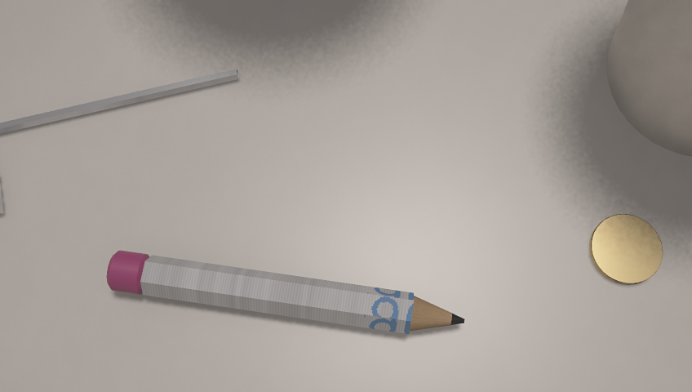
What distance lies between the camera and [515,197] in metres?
0.205

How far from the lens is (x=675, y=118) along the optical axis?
0.620ft

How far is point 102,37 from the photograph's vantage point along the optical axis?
0.723 ft

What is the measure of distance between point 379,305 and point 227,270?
4.0cm

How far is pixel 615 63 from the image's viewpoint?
0.204 m

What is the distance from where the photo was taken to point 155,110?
21.3 centimetres

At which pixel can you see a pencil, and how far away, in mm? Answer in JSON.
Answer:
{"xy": [274, 293], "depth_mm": 188}

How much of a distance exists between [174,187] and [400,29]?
0.079 meters

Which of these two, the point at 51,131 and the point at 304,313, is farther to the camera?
the point at 51,131

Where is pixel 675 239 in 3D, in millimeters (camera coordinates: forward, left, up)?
(201, -88, -12)

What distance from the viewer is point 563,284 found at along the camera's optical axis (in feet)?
0.650

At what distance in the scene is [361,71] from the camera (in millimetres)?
216

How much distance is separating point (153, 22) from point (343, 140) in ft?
0.221

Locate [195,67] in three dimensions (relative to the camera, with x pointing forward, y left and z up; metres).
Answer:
(0.217, 0.043, 0.037)

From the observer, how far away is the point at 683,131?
7.59 inches

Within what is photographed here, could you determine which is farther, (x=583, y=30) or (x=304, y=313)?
(x=583, y=30)

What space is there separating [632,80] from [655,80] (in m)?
0.012

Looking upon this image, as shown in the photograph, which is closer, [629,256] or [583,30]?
[629,256]
